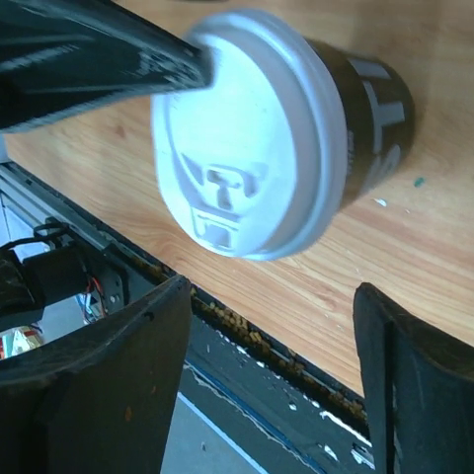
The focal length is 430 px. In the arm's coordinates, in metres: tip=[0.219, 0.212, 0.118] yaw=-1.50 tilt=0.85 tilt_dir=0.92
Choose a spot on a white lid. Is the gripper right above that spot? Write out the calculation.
White lid: at (250, 168)
Going straight down, the gripper lands at: (409, 215)
Error right in the image ≈ -0.010 m
Error up in the image ≈ 0.041 m
Image right, in the arm's axes = (cos(yaw), sin(yaw)) = (cos(-1.50), sin(-1.50)) = (0.071, -0.997)
Image up, in the arm's axes = (-sin(yaw), cos(yaw)) = (0.997, 0.071)
Move = error right × image right + error up × image up = -0.010 × (0.071, -0.997) + 0.041 × (0.997, 0.071) = (0.040, 0.013) m
Target = tip + move = (0.219, 0.212) + (0.040, 0.013) = (0.259, 0.225) m
Distance to move = √(0.040² + 0.013²) = 0.042 m
Lined up (within 0.02 m)? 0.042 ≥ 0.02, so no
